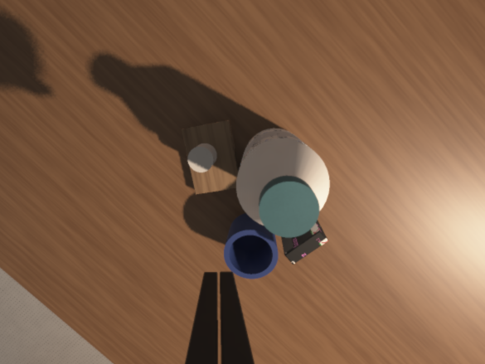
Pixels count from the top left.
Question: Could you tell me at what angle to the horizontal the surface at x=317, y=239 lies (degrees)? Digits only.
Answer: 1

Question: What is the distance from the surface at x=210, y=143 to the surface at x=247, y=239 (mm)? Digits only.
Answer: 109

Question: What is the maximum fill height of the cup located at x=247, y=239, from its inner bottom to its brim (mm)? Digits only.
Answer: 45

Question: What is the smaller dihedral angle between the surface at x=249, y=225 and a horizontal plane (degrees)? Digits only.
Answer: 90

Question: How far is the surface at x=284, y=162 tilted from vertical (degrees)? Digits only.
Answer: 29

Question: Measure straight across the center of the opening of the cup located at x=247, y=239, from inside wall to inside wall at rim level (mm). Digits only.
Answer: 40

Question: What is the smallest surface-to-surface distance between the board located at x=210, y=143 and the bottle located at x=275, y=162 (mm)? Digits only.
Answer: 6

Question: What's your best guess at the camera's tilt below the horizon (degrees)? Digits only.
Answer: 76

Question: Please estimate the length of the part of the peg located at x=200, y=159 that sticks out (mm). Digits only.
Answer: 24

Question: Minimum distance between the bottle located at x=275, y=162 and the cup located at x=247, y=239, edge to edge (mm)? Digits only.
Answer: 28

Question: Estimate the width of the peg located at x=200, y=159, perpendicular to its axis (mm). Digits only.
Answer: 23

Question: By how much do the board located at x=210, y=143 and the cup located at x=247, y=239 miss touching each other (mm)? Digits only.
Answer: 31

